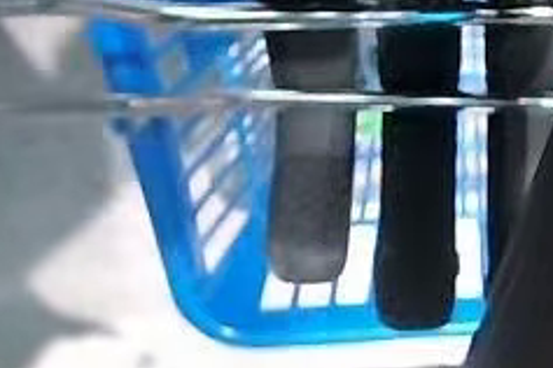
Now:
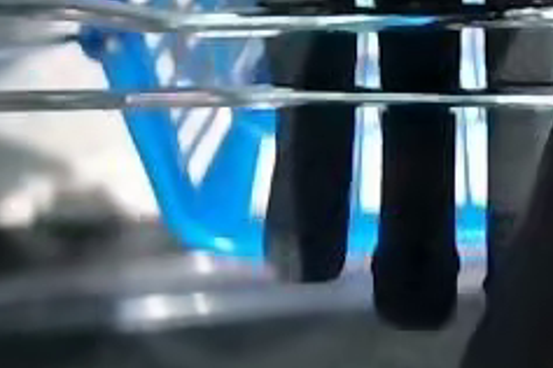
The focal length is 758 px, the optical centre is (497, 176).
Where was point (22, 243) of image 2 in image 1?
out of view
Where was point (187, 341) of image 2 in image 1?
out of view
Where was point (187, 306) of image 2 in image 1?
out of view
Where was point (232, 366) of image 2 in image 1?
out of view
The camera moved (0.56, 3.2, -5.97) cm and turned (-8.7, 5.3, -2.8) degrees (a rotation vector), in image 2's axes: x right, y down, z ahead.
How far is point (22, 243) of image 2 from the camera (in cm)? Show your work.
Match in image 1: out of view, so can't triangulate
Depth by eye ≈ 70.4 cm
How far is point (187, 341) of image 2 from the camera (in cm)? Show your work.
Match in image 1: out of view, so can't triangulate
Depth by eye ≈ 64.4 cm
